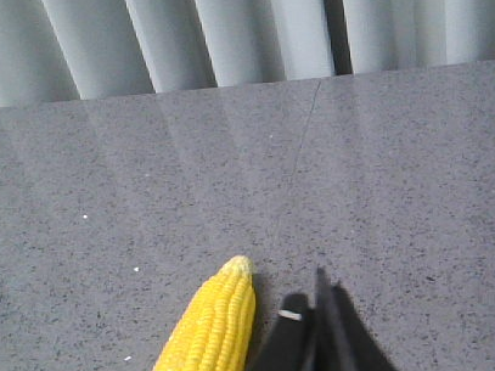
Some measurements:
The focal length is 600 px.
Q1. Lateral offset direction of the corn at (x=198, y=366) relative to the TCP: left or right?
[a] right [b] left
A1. [b]

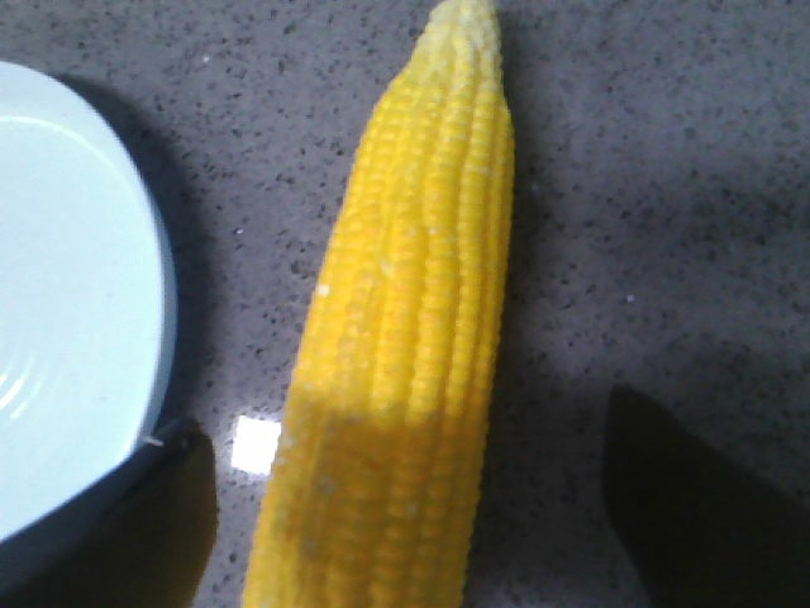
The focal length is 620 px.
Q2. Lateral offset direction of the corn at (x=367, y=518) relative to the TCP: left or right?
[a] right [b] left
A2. [b]

